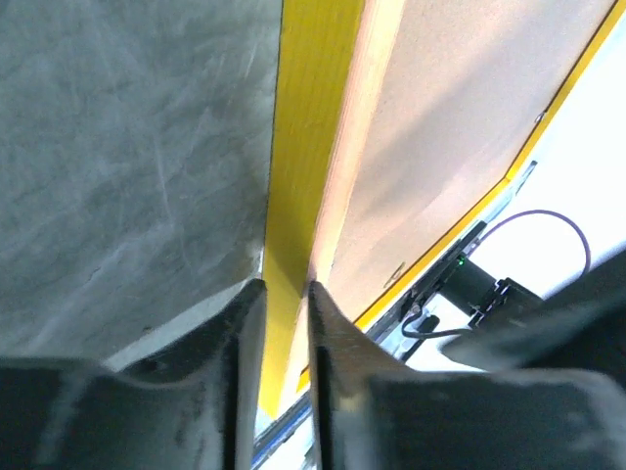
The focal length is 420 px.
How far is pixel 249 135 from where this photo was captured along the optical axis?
106 mm

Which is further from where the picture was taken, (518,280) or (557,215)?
(518,280)

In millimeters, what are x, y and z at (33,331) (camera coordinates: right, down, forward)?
(-61, 21, 90)

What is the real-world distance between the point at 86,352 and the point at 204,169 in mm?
58

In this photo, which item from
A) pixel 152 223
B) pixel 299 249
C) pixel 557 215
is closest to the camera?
pixel 152 223

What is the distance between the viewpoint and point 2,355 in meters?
0.088

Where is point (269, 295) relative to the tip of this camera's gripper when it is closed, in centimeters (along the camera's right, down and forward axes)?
(-0.7, 0.5, 1.6)

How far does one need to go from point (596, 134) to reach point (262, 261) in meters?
0.685

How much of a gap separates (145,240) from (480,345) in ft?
0.427

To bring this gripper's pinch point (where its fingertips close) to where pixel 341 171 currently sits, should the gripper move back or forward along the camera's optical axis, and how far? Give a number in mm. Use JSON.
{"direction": "back", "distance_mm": 37}

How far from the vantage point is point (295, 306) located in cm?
15.8

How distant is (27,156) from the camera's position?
0.066 metres

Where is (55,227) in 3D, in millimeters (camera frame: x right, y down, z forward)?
(-49, -1, 78)

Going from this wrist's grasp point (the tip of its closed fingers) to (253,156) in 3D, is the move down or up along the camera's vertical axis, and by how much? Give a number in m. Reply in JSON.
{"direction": "up", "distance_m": 0.039}

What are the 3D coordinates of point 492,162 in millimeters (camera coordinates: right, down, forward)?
(141, -57, 334)

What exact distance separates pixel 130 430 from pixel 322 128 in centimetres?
7.9

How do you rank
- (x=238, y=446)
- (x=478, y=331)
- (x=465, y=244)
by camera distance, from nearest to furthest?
(x=238, y=446), (x=478, y=331), (x=465, y=244)

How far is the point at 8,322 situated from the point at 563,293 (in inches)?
7.78

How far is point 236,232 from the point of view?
0.129 m

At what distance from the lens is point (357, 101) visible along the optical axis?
9.6cm

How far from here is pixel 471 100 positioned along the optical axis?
7.89 inches

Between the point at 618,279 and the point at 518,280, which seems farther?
the point at 518,280

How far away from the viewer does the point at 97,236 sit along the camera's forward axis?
0.088 m

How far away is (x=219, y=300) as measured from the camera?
14.8 centimetres

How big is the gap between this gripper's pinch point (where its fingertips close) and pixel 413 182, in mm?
97

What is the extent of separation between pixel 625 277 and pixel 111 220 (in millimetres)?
203
